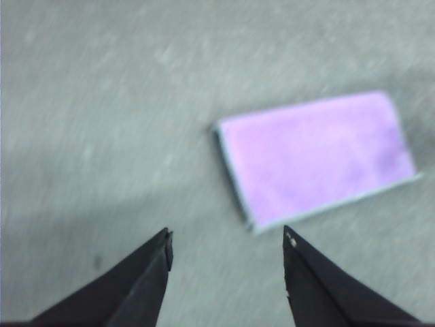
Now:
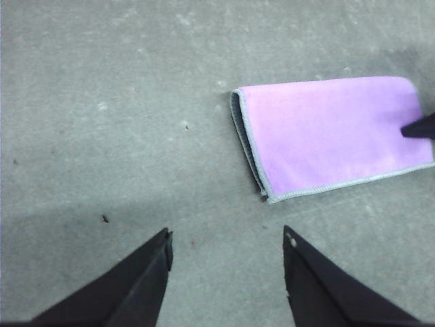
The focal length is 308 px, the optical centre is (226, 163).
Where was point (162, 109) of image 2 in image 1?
[146, 149]
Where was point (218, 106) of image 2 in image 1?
[200, 140]
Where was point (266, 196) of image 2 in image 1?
[252, 226]
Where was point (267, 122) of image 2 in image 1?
[248, 153]
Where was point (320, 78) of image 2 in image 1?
[299, 102]
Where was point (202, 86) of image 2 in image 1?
[184, 121]
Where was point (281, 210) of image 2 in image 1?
[268, 237]
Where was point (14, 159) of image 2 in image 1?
[7, 214]
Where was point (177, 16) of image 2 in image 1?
[154, 54]
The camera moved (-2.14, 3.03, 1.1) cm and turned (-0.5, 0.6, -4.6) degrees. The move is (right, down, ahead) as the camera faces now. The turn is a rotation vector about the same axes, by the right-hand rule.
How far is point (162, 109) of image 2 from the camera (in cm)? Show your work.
In image 1: (146, 149)
Lens distortion: small
Corrected for the turn = (146, 149) rotated by (0.5, -0.6, 4.6) degrees = (144, 140)
Shift in y = 140 - 109 = 31 px
Pixels from centre = 140 - 163 = -23 px
Depth = (focal length * move down - pixels from centre * move ahead) / shift = (308 * 3.03 - (-23) * 1.1) / 31 = (933.24 - (-25.3)) / 31 = 958.54 / 31 = 30.9 cm
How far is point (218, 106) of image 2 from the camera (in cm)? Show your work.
In image 1: (200, 140)
Lens distortion: small
Corrected for the turn = (200, 140) rotated by (0.5, -0.6, 4.6) degrees = (199, 135)
Shift in y = 135 - 106 = 29 px
Pixels from centre = 135 - 163 = -28 px
Depth = (focal length * move down - pixels from centre * move ahead) / shift = (308 * 3.03 - (-28) * 1.1) / 29 = (933.24 - (-30.8)) / 29 = 964.04 / 29 = 33.2 cm
